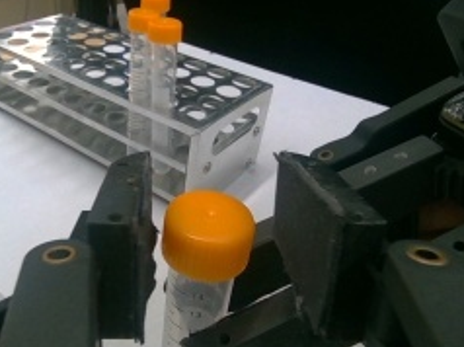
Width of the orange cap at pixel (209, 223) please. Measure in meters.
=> roughly 0.020 meters
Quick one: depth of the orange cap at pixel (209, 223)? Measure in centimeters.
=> roughly 9.7 centimeters
